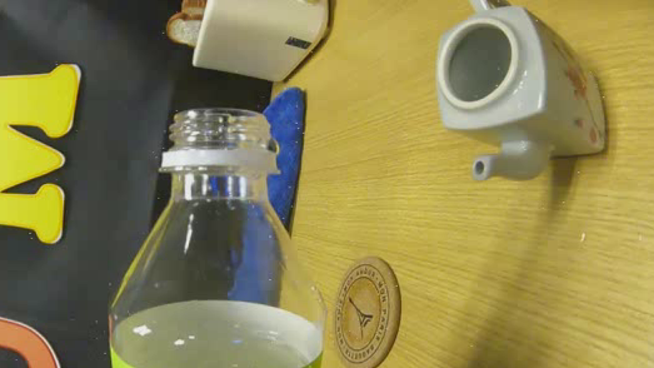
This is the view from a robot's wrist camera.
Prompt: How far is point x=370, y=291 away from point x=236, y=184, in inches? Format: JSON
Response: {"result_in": 9.5}

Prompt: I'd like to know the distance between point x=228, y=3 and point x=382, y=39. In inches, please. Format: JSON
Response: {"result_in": 7.0}

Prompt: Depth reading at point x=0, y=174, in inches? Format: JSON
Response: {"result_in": 18.8}

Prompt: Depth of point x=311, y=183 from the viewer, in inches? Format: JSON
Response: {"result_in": 19.0}

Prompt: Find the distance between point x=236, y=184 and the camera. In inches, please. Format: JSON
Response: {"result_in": 3.8}

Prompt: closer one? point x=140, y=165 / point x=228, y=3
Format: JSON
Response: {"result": "point x=228, y=3"}

